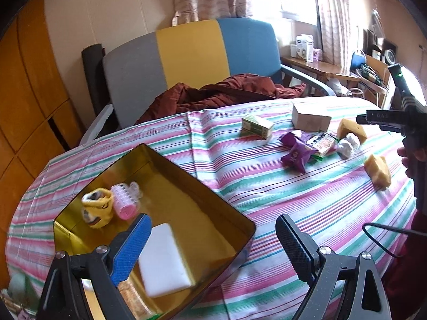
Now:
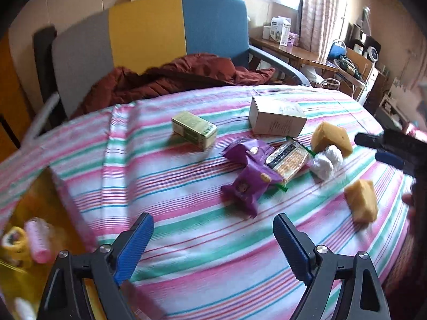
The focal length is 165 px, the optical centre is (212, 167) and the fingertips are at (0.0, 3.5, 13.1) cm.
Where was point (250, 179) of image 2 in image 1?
[299, 149]
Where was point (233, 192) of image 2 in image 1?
[289, 159]
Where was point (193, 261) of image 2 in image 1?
[269, 199]
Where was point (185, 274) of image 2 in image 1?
[264, 207]
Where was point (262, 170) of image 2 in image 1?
[306, 144]
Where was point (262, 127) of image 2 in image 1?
[302, 125]
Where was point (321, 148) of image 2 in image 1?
[343, 136]
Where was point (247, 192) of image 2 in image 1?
[298, 157]
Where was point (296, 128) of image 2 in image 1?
[325, 125]
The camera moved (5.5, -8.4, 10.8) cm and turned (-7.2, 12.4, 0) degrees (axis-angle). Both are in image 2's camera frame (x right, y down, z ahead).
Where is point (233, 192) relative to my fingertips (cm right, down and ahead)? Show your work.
In image 1: (289, 159)
Lens distortion: small
Corrected for the turn = (289, 159) rotated by (7.2, -12.4, 0) degrees = (250, 139)
Parallax in y = 139 - 192 = -53 px
Pixels from centre = 139 - 167 = -28 px
Depth = (focal length * move down - pixels from centre * move ahead) / parallax = (165 * (-8.4) - (-28) * 10.8) / (-53) = (-1386 - (-302.4)) / (-53) = -1083.6 / (-53) = 20.4 cm
Right of the camera = (x - centre x) * depth / focal length = (233 - 212) * 20.4 / 165 = 2.6 cm
Down from the camera = (y - centre y) * depth / focal length = (192 - 167) * 20.4 / 165 = 3.1 cm
From the fingertips = (right, down, depth) - fingertips = (2.6, 3.1, 20.4) - (0.0, 3.5, 13.1) = (2.6, -0.4, 7.3) cm
Between the fingers? no
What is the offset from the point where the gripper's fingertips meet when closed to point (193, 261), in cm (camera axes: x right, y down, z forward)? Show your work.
In image 1: (269, 199)
Lens distortion: too large to triangulate
Depth by eye ≈ 15.8 cm
Right of the camera ≈ -2.1 cm
Down from the camera ≈ 10.2 cm
From the fingertips = (right, down, depth) - fingertips = (-2.1, 10.2, 15.8) - (0.0, 3.5, 13.1) = (-2.1, 6.7, 2.7) cm
Between the fingers? no
